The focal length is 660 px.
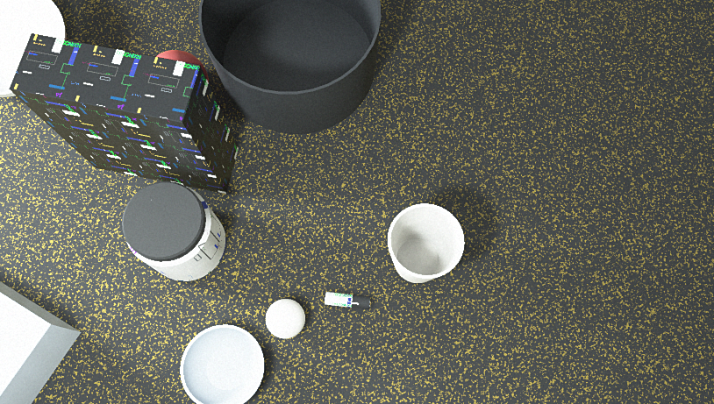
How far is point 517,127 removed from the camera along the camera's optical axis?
81.2 centimetres

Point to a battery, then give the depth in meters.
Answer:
(347,301), 0.735 meters

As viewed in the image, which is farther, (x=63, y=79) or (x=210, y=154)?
(x=210, y=154)

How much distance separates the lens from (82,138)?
68.9 cm

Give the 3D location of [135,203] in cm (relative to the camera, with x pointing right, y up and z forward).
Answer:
(-22.3, -0.2, 66.8)

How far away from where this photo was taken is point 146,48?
84.2 cm

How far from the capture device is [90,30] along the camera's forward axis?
0.849 m

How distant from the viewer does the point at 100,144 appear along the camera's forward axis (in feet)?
2.288

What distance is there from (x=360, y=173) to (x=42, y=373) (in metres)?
0.409

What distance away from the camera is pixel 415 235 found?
757mm

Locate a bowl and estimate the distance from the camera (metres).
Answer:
(222, 367), 0.724 metres

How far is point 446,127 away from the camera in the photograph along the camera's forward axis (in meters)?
0.812

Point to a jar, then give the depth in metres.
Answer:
(174,230), 0.660 metres

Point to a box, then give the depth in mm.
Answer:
(129, 110), 588 mm

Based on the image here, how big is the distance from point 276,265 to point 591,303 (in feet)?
1.183

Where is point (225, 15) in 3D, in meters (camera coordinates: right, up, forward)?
(-0.159, 0.227, 0.806)

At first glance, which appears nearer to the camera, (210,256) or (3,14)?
(210,256)

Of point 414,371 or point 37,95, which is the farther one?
point 414,371

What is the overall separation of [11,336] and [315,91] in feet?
1.286

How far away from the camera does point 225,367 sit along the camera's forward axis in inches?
28.50

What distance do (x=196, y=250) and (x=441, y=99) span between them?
1.163ft
